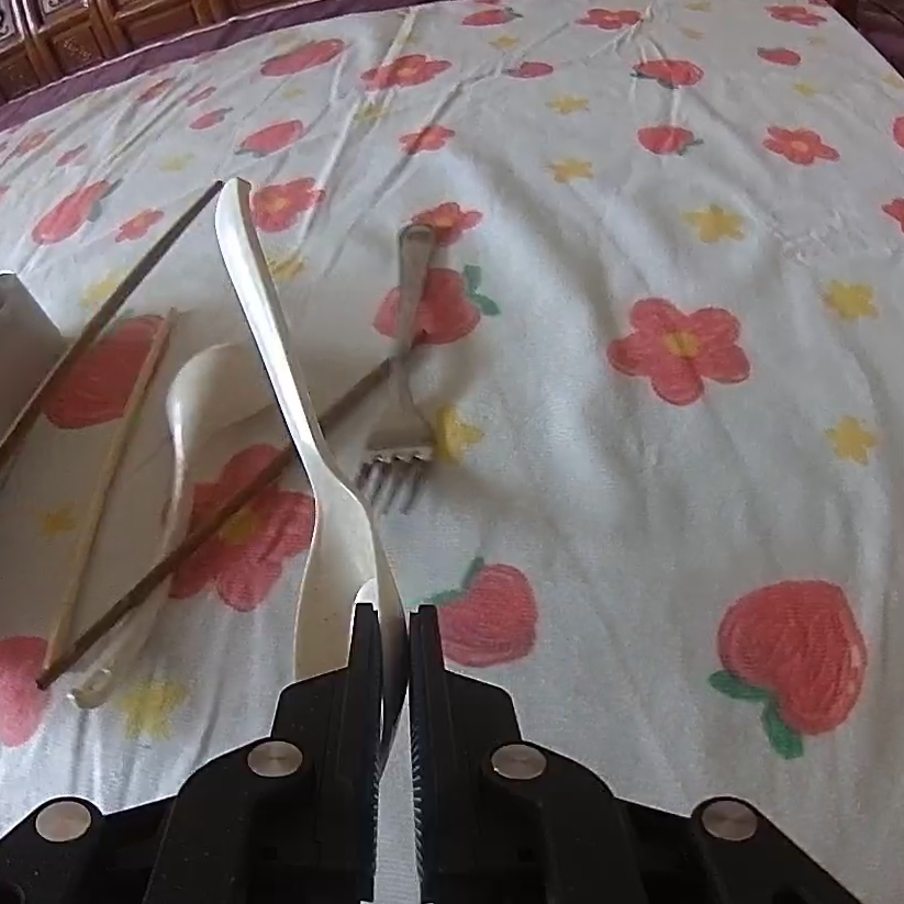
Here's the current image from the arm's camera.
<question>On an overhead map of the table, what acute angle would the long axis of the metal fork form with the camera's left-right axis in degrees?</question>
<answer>86</answer>
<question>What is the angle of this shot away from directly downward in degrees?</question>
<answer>37</answer>
